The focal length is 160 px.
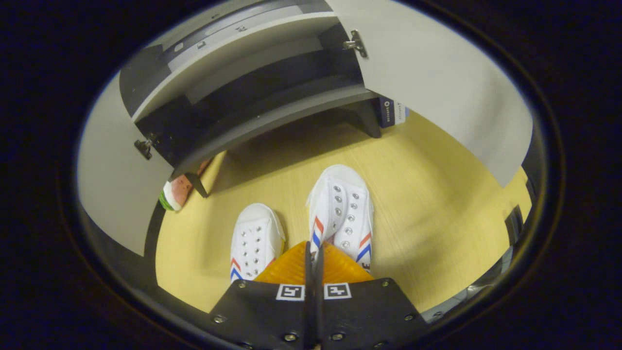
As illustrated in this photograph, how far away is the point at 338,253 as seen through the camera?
118 millimetres

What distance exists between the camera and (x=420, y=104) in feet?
0.378

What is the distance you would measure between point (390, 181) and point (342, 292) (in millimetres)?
212

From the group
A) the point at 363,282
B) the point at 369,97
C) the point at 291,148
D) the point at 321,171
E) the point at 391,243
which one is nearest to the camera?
the point at 363,282

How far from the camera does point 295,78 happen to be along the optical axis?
1.328ft

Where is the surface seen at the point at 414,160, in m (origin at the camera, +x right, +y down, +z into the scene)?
(0.188, -0.038, 0.239)

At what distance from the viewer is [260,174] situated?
1.124ft

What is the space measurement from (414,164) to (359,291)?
253 millimetres

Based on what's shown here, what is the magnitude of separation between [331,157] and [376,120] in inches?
5.19

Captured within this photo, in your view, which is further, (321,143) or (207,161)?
(207,161)

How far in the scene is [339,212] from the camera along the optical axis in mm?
163

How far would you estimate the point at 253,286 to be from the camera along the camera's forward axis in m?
0.065

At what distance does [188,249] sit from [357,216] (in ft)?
1.285

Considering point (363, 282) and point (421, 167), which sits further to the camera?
point (421, 167)

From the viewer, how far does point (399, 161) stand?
0.250m

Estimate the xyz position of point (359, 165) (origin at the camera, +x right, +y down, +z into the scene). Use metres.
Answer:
(0.088, -0.027, 0.273)

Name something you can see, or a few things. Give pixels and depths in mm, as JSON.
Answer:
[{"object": "shoe cabinet", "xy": [271, 121], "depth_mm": 229}]

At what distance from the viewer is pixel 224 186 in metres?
0.358
